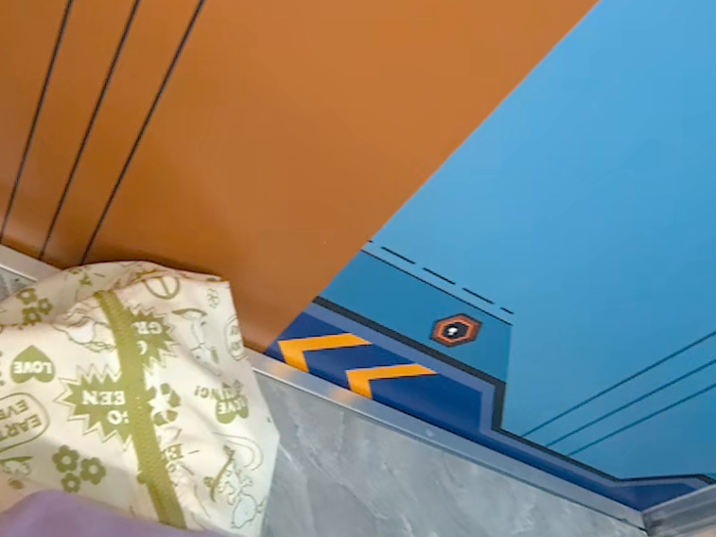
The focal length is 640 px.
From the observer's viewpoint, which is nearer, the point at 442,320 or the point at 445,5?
the point at 445,5

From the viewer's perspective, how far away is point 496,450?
0.799m

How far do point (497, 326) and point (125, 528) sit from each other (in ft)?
1.360

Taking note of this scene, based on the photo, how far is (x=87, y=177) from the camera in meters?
0.483

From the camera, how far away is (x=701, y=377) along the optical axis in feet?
2.321

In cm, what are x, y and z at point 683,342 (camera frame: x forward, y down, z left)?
(66.8, 7.0, -28.7)

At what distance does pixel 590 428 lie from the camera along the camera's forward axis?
2.519ft

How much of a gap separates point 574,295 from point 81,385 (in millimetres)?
426

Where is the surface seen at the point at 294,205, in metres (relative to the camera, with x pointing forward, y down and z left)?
(0.519, -0.045, 0.054)

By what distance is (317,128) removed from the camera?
18.60 inches

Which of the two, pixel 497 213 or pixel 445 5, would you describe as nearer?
pixel 445 5

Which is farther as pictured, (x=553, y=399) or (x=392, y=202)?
(x=553, y=399)

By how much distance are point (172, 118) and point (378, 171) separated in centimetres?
15.6

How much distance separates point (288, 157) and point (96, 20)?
0.520ft

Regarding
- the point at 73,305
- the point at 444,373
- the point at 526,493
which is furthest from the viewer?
the point at 526,493

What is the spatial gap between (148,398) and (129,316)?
5.8 centimetres

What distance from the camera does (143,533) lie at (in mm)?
325

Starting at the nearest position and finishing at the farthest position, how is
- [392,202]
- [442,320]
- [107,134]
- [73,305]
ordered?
[73,305] < [107,134] < [392,202] < [442,320]

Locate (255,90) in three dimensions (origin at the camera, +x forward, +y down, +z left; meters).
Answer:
(0.448, -0.112, 0.073)

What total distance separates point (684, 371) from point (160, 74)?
557 mm

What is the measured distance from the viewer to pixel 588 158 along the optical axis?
512 millimetres

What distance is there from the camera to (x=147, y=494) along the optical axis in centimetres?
40.0

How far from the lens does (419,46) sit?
0.440 metres
